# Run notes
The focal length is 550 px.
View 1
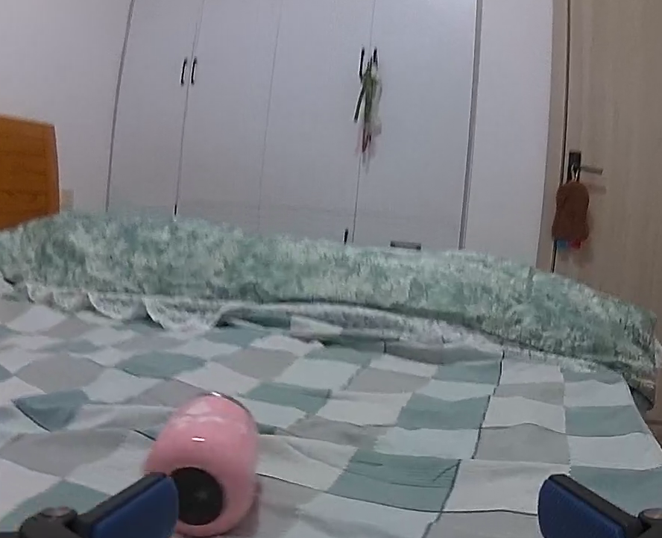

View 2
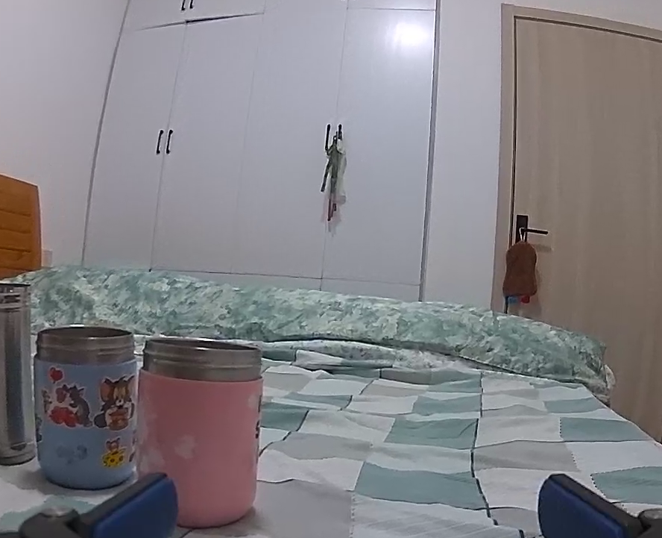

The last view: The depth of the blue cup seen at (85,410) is 35 cm.
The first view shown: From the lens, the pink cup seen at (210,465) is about 35 cm away.
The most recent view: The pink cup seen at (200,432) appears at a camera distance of 31 cm.
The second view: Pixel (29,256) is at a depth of 220 cm.
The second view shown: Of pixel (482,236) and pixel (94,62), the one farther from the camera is pixel (94,62).
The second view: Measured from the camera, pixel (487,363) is 110 cm away.
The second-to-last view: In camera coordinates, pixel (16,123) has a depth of 198 cm.
